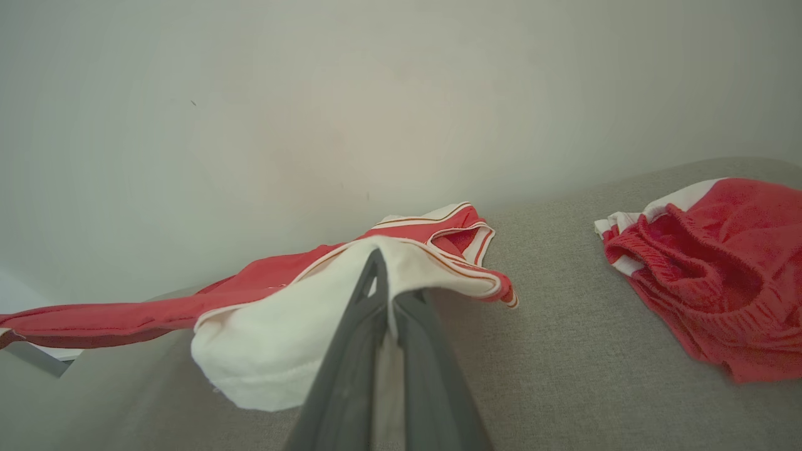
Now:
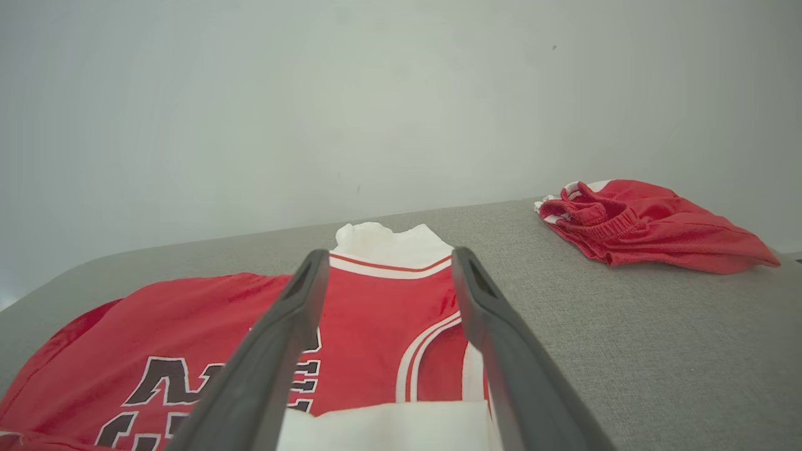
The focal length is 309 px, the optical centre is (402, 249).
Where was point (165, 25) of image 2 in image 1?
[111, 58]
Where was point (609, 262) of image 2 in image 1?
[727, 371]
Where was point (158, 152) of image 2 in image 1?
[156, 194]
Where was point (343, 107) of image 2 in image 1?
[328, 107]
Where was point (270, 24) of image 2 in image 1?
[217, 25]
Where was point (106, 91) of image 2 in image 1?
[86, 143]
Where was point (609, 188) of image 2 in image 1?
[713, 199]
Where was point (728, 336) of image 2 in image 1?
out of view
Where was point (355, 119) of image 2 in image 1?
[345, 119]
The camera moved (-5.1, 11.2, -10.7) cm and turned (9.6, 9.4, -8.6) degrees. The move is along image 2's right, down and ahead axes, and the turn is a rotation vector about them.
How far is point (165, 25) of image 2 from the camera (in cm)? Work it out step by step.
Match in image 1: (111, 58)
Lens distortion: too large to triangulate
Estimated depth ≈ 52.9 cm
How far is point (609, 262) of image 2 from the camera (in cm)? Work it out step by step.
Match in image 1: (727, 371)
Lens distortion: too large to triangulate
Estimated depth ≈ 28.2 cm
